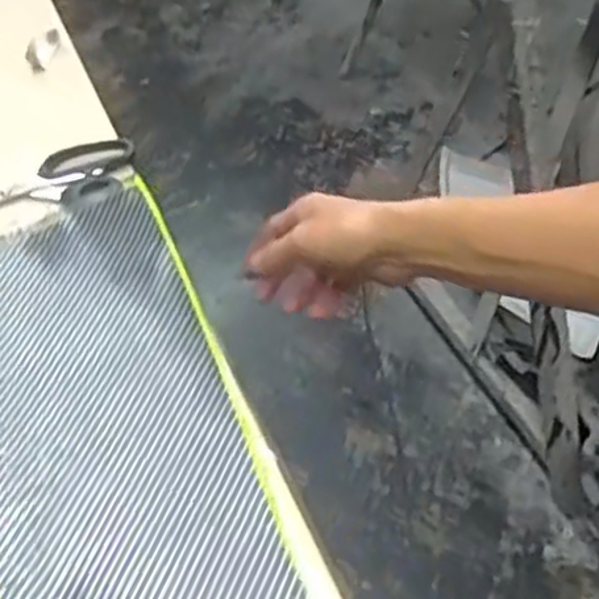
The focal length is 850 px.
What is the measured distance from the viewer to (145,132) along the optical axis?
6.908ft

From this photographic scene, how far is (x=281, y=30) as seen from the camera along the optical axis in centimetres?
217.6

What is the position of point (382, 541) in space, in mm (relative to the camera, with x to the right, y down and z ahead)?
(137, 398, 1431)

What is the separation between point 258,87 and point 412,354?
90.8 centimetres

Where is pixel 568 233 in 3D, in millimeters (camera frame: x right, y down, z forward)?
(143, -35, 451)

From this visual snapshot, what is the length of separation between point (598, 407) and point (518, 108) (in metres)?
0.624

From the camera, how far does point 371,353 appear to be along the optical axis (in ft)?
5.373

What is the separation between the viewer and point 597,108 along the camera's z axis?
1978mm

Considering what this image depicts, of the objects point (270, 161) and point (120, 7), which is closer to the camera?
point (270, 161)

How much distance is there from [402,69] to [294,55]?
0.948ft

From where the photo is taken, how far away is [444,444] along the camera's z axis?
59.66 inches

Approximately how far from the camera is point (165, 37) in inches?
86.00

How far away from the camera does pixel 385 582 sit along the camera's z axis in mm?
1389

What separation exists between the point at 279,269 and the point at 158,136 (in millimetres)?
1603

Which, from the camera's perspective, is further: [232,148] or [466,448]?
[232,148]

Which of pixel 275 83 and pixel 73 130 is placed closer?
pixel 73 130

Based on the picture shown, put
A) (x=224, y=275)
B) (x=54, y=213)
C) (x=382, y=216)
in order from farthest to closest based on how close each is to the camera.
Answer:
1. (x=224, y=275)
2. (x=54, y=213)
3. (x=382, y=216)

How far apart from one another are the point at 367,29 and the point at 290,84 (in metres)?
0.240

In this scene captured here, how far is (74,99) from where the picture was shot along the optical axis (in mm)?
836

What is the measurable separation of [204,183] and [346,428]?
0.651m

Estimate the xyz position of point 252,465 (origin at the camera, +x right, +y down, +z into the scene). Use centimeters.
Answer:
(-3.2, 11.2, 58.5)

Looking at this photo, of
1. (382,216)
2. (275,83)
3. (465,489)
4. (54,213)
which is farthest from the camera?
(275,83)

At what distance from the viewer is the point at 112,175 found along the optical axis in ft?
2.512
